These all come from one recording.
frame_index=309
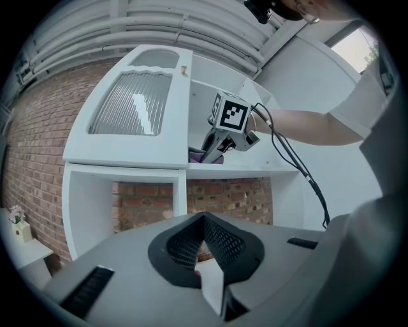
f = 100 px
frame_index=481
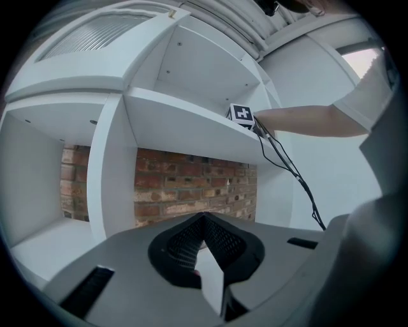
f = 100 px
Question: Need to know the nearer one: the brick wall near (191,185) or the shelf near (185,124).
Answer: shelf

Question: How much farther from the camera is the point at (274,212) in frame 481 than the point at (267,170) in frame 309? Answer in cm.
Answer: 18.7

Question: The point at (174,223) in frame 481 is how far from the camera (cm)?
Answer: 8.2

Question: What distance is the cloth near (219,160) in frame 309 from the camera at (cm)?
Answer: 27.7

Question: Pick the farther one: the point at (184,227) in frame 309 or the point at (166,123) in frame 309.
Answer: point at (166,123) in frame 309

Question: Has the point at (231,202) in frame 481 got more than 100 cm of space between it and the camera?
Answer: no

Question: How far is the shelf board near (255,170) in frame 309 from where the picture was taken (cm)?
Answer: 29.3

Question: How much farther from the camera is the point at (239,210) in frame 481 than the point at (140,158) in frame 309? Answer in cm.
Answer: 47.1

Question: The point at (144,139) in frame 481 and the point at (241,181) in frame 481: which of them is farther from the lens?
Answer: point at (241,181) in frame 481

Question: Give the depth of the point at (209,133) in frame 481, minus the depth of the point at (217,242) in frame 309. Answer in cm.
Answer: 11.6

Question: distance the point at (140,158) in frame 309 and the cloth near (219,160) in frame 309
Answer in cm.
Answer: 20.1

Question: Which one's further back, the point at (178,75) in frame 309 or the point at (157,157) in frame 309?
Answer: point at (178,75) in frame 309

